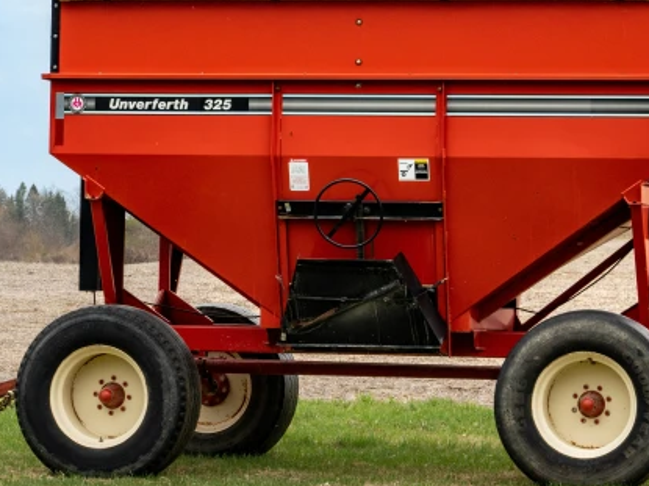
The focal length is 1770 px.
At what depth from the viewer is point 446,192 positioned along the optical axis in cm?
1187

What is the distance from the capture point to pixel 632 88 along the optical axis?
11.5 metres

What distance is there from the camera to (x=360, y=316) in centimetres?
1206

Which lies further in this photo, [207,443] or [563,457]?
[207,443]

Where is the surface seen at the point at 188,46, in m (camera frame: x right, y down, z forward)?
(-0.94, -1.36, 12.25)

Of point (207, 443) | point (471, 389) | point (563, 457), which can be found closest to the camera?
point (563, 457)

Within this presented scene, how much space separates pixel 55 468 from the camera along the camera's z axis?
39.1 feet

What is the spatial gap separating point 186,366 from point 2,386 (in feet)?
5.34

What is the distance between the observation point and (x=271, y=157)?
12.1 m

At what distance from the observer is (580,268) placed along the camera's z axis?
39.8 m

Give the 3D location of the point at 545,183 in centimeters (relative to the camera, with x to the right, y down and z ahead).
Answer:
(146, -39, 1170)

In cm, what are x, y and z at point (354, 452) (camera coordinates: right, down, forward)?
(23, 159, 1348)

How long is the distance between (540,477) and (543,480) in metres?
0.03

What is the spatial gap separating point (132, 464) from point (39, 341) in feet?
3.53

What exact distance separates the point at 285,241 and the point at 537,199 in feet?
5.85

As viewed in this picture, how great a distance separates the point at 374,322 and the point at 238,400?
2.02 meters

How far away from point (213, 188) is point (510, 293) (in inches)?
86.3

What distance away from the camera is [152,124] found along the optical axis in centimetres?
1231

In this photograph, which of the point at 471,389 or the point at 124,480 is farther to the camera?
the point at 471,389

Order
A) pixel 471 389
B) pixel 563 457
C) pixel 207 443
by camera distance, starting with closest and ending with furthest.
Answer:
pixel 563 457
pixel 207 443
pixel 471 389

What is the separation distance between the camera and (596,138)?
11561mm

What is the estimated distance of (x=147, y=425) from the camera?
38.6 feet

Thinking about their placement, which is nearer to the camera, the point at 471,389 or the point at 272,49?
the point at 272,49
